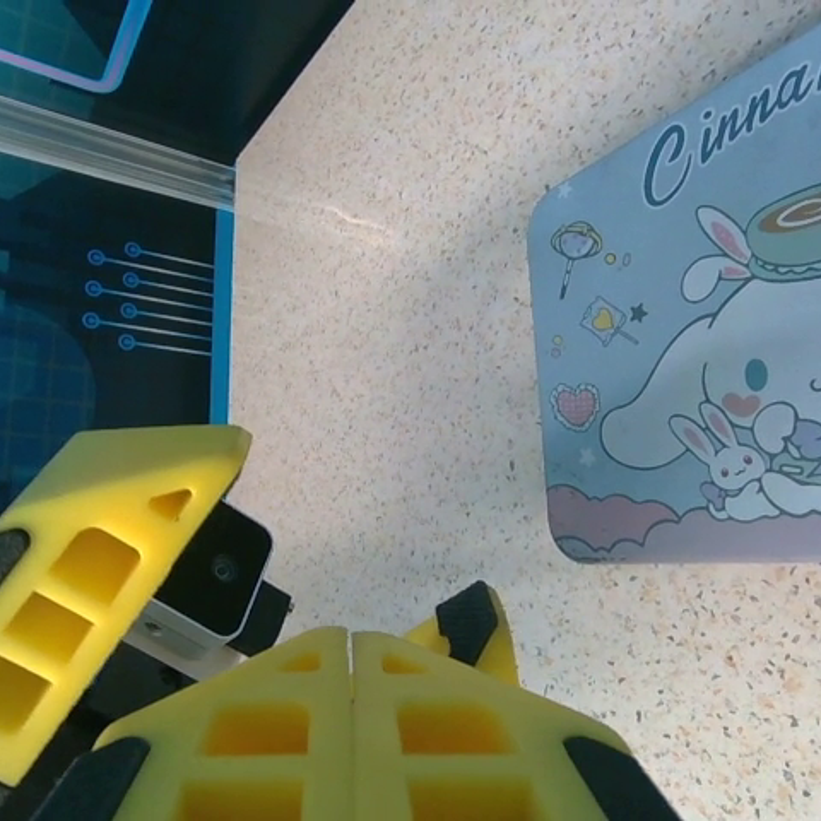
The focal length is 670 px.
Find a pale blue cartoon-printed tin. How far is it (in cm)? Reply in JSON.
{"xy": [734, 378], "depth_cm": 17.2}
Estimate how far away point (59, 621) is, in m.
0.103
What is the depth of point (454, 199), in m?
0.404
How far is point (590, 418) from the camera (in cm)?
21.0
